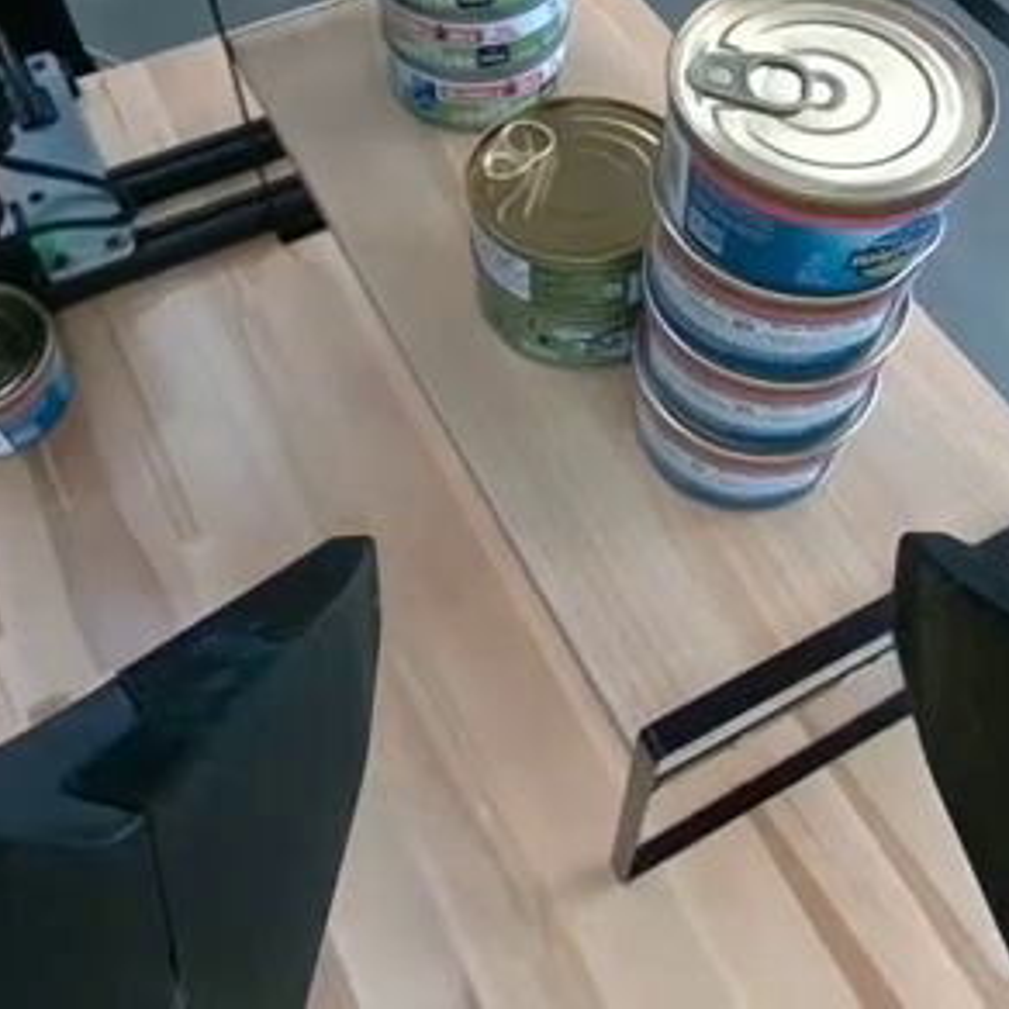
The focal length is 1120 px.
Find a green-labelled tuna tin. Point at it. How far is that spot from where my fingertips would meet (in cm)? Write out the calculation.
Where the fingertips would meet: pixel (659, 582), depth ≈ 10.9 cm
Green-labelled tuna tin: pixel (561, 167), depth ≈ 41.8 cm
Forward = object depth − fingertip depth = 41.8 − 10.9 = 30.9 cm
Right of the fingertips ≈ -0.6 cm
Down from the fingertips ≈ -10.2 cm
Straight-line distance = √(forward² + right² + down²) = √(30.9² + (-0.6)² + (-10.2)²) = 32.5 cm
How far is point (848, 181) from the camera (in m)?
0.28
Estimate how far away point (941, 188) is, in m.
0.29
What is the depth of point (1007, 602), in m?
0.09
